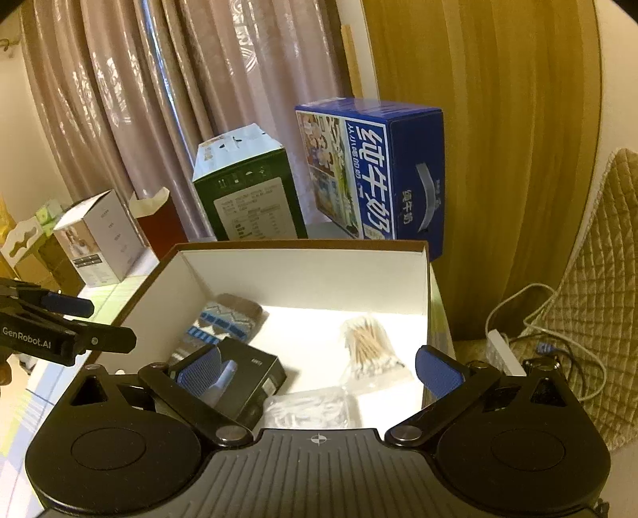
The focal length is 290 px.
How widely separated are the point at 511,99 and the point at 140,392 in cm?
60.5

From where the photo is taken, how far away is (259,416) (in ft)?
0.945

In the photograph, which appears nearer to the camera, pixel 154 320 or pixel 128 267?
pixel 154 320

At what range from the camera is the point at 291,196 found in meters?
0.393

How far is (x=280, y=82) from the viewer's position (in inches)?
42.17

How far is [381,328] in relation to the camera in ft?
1.122

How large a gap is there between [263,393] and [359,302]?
16.1 cm

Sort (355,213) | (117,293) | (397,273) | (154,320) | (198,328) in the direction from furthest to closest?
(117,293), (355,213), (198,328), (154,320), (397,273)

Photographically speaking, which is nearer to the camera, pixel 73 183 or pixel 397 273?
pixel 397 273

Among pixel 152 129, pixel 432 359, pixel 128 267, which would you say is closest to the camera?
pixel 432 359

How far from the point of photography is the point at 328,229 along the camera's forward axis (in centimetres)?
56.2

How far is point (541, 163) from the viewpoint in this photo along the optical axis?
1.453 ft

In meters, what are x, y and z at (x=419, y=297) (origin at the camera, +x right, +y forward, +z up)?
(0.120, 0.338, -0.025)

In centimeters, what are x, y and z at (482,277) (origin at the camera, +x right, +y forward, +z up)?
(38.6, 62.8, -0.4)

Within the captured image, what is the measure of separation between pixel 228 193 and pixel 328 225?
9.88 inches

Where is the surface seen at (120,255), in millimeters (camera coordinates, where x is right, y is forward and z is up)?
(-457, 581, 49)

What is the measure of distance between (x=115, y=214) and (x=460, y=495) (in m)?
0.746

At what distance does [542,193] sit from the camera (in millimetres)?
483

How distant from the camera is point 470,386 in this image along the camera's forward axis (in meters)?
0.074

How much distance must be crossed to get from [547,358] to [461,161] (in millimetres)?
497

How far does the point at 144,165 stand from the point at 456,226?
4.915 feet

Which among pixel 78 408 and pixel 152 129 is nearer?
pixel 78 408

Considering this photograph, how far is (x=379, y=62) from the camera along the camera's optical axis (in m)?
0.373
